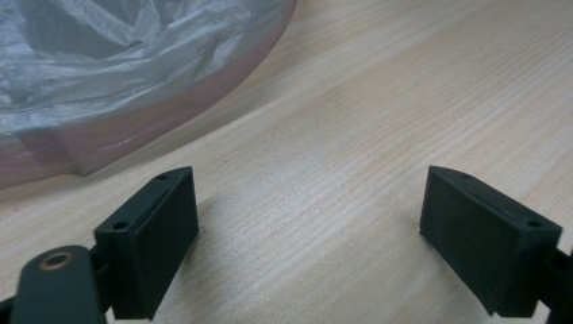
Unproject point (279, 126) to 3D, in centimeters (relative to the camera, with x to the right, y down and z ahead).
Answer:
(-0.3, -1.5, 12.6)

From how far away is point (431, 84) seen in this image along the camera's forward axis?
139 mm

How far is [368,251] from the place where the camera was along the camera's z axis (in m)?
0.10

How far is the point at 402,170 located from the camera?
11.6 centimetres

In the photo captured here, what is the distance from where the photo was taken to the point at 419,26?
160 millimetres

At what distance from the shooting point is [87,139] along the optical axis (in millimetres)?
106

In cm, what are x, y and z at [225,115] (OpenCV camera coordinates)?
(-2.7, -2.0, 12.8)

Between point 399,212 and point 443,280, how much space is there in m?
0.03

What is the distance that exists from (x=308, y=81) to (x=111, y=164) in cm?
9.2

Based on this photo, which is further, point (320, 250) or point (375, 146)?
point (375, 146)

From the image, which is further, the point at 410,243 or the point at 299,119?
the point at 299,119

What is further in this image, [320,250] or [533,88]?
[533,88]

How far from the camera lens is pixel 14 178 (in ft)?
0.35

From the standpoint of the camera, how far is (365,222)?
4.16 inches

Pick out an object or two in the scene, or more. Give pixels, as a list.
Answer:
- bag (114,74)

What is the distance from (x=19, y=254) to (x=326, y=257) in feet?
0.34

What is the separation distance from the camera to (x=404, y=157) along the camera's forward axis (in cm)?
11.9
